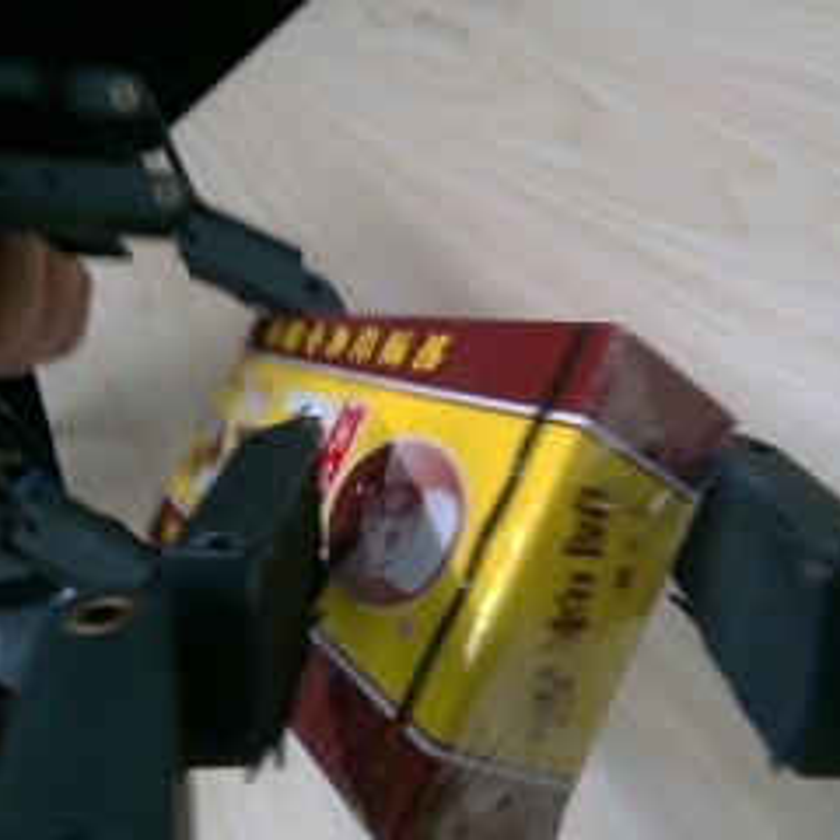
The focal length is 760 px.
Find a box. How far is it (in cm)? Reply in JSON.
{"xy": [474, 526], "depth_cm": 8.1}
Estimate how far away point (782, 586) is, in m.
0.08
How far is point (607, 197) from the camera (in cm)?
25.2
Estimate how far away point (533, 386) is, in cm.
8.3
